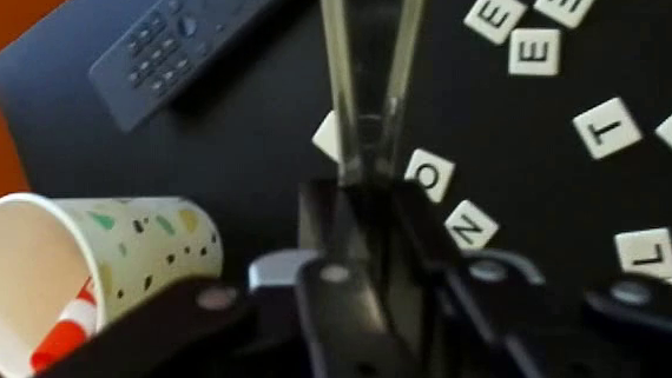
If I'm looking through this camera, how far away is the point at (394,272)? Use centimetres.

16.2 centimetres

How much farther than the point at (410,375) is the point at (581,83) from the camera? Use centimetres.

25.4 centimetres

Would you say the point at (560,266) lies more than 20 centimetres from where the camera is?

yes

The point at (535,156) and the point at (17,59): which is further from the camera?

the point at (17,59)

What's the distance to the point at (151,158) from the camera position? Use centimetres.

46.5 centimetres

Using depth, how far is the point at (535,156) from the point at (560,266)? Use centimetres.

4.6 centimetres

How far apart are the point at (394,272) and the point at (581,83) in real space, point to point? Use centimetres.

21.9 centimetres

